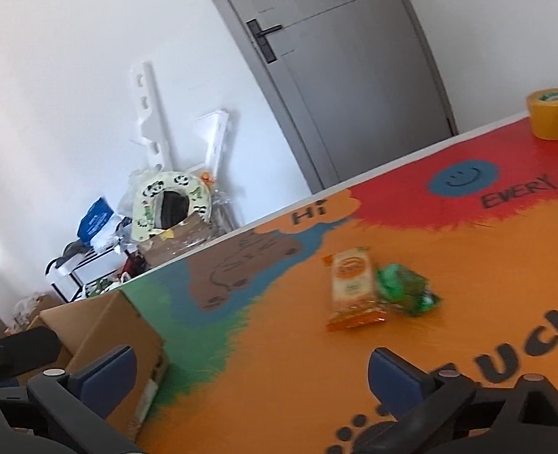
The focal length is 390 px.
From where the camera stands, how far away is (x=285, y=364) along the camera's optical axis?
1.029 ft

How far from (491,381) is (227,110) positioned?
1808 mm

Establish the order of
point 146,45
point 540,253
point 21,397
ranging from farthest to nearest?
point 146,45 > point 540,253 > point 21,397

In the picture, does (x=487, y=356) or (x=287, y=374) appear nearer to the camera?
(x=487, y=356)

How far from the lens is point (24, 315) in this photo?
7.021ft

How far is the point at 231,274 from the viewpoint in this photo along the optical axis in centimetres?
49.6

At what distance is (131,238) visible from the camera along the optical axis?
1.77 metres

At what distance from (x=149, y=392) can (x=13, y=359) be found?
22.5cm

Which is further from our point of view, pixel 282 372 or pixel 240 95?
pixel 240 95

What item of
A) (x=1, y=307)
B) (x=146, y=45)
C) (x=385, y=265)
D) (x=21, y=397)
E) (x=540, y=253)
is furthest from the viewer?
(x=1, y=307)

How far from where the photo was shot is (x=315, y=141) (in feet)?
6.31

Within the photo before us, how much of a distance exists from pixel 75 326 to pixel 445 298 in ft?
1.23

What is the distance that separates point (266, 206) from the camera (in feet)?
6.81

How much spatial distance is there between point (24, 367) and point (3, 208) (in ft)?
8.34

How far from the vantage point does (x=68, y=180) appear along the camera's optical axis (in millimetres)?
1994

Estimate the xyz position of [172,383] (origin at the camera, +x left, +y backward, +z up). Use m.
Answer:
(0.104, -0.354, -0.153)

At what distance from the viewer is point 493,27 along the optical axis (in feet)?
3.35

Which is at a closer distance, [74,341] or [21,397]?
[21,397]

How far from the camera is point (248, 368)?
1.080ft

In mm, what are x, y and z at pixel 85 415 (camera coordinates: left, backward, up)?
(39, -65, -37)

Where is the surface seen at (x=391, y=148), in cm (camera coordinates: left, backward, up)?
(-58.1, -193.8, 40.8)

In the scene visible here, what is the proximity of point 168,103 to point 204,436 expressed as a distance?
5.896 ft

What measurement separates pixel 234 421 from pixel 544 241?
305 millimetres
